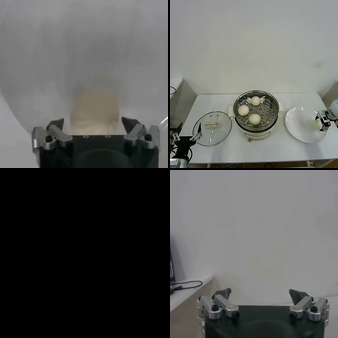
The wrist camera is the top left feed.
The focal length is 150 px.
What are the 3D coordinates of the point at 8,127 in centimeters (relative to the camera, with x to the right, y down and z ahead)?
(-11.4, 6.6, 22.5)

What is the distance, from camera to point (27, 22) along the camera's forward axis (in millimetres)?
209

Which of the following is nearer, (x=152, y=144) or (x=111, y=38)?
(x=152, y=144)

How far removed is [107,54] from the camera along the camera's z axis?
0.25 metres

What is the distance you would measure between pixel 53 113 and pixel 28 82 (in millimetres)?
61

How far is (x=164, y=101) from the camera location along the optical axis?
0.27 meters

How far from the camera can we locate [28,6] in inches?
8.10

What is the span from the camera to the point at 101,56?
0.24 metres

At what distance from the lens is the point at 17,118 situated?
0.22m

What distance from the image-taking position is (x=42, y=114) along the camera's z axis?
23.2cm

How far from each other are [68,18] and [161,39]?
0.16 m

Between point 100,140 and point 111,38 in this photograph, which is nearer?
point 100,140

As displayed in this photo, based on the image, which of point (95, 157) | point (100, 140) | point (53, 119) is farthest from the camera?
point (53, 119)

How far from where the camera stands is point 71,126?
0.24 m

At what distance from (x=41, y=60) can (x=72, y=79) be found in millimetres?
54

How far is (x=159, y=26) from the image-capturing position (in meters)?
0.25

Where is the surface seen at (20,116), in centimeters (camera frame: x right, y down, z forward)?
(-9.4, 4.8, 22.4)

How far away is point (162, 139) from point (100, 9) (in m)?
0.26

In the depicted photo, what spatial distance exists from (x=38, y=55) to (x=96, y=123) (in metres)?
0.14

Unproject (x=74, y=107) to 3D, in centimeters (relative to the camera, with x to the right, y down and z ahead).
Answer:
(-1.5, 3.8, 24.1)

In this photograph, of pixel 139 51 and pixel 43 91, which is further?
pixel 139 51

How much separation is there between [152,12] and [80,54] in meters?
0.14

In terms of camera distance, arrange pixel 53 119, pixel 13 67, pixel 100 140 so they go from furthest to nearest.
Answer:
pixel 53 119 → pixel 13 67 → pixel 100 140
